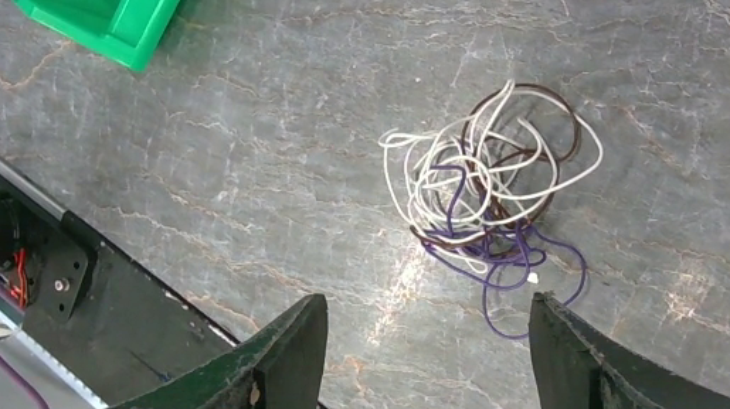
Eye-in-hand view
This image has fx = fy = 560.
Question: Sideways move to line up with the green plastic bin at (119, 20), please. In cm, please. Just the number. Count left as positive.
Answer: 19.9

Question: Along the approach vector, what's the offset from the TCP to the green plastic bin at (119, 20)? In cm, please. Just the number.
Answer: 25.9

